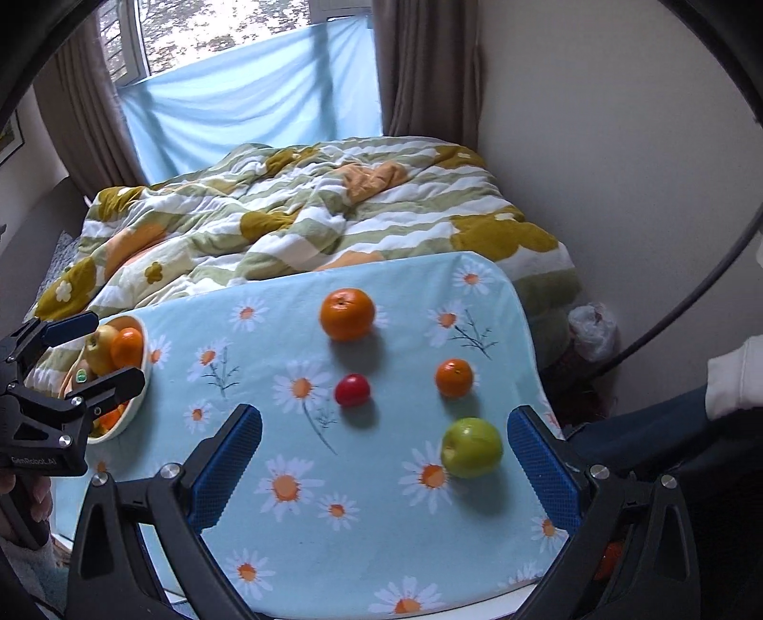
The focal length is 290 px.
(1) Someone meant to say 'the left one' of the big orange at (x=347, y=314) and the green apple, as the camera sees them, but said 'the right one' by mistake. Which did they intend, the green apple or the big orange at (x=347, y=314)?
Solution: The big orange
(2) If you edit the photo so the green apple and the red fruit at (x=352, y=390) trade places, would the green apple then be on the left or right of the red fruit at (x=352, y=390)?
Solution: Left
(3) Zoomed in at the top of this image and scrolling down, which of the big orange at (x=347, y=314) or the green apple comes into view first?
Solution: The big orange
